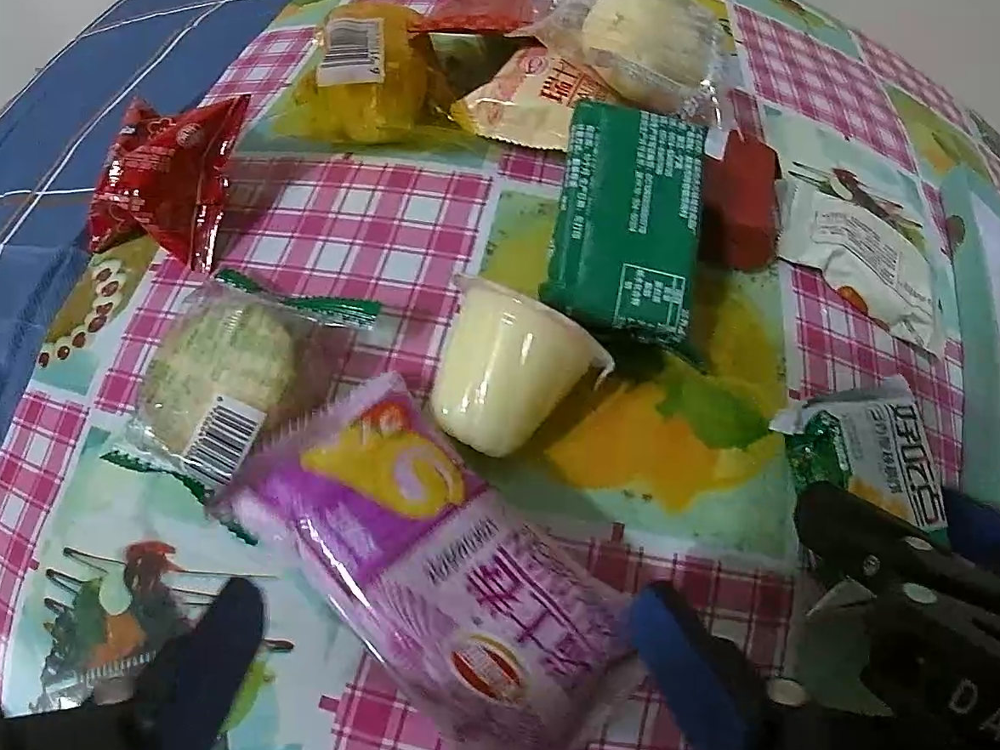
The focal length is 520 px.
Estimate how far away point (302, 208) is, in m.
0.18
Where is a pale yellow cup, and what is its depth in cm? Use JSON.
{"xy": [512, 353], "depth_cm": 12.0}
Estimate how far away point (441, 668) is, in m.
0.10
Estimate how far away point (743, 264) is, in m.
0.16
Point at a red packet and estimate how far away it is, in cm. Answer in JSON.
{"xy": [167, 179], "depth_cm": 15.0}
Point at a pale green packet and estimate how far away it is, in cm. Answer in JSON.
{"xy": [861, 440], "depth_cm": 11.5}
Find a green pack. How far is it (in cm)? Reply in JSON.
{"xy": [625, 237], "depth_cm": 13.2}
